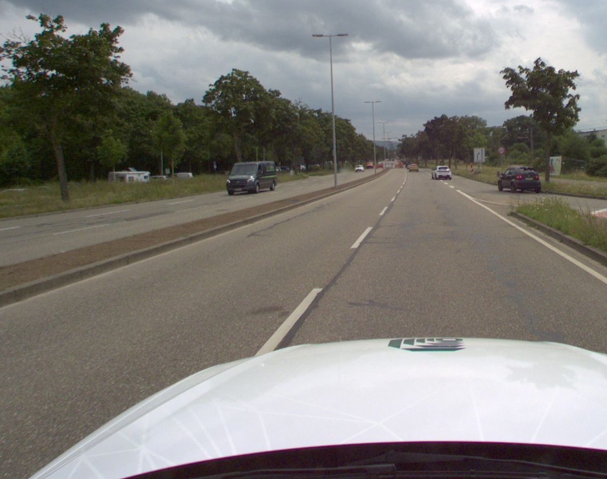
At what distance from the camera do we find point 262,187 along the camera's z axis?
34.1 m

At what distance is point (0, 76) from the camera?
85.2 ft

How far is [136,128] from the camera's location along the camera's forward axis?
71279 mm

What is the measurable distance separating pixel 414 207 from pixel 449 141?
204 feet

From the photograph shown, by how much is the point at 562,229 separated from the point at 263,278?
6.00m

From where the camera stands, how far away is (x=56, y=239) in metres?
13.0

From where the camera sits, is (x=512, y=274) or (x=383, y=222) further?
(x=383, y=222)

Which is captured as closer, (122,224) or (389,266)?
(389,266)

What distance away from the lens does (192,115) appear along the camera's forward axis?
80.9m

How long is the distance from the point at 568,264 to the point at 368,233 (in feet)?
15.9

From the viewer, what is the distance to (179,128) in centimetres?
3626

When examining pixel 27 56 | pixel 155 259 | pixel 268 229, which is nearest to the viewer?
pixel 155 259

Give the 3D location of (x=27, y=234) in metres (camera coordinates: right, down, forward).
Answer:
(-7.36, -0.32, 15.24)

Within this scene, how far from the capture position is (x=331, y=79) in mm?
29460

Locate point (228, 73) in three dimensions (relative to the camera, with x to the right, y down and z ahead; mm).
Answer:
(-7623, -17474, 50108)

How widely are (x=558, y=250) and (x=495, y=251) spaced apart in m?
1.14

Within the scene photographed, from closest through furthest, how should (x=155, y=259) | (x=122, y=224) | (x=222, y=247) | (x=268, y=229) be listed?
(x=155, y=259)
(x=222, y=247)
(x=268, y=229)
(x=122, y=224)

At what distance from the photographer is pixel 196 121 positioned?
8202 cm

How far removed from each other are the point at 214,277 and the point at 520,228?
7.02 m

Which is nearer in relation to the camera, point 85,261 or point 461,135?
point 85,261

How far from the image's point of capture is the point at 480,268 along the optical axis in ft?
21.1

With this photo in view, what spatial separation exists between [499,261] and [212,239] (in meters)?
6.40

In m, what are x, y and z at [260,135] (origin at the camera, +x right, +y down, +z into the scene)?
(-5.11, -13.16, 60.41)
